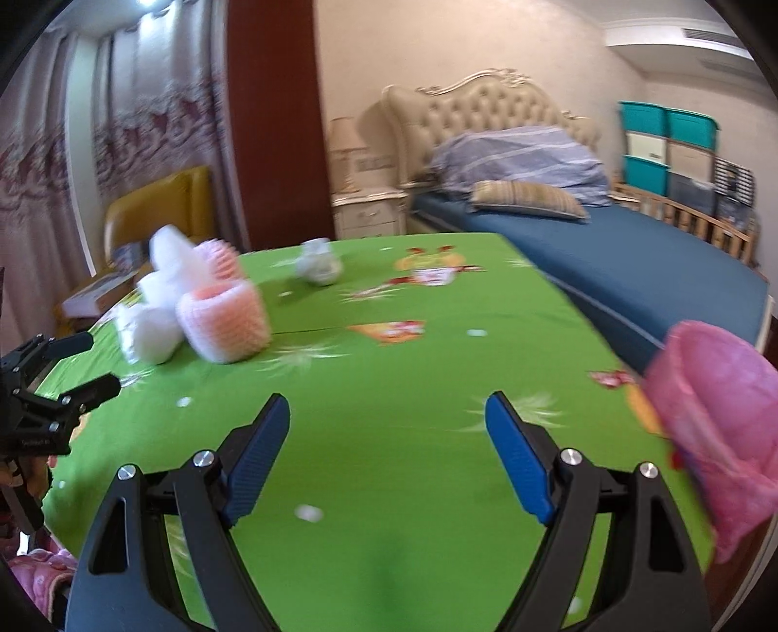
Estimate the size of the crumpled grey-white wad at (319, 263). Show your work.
True size ≈ 6.0 cm
Edge pixels: (319, 238), (319, 286)
Size in pixels = 286 − 238 = 48 px
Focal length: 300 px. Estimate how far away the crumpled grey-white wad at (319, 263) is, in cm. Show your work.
Depth = focal length × true size ÷ size in pixels = 300 × 6.0 ÷ 48 = 37.5 cm
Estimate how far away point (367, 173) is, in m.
1.873
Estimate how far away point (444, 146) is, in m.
1.541
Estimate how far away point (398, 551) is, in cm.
11.7
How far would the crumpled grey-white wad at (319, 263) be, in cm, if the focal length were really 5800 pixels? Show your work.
Depth = focal length × true size ÷ size in pixels = 5800 × 6.0 ÷ 48 = 725.0 cm
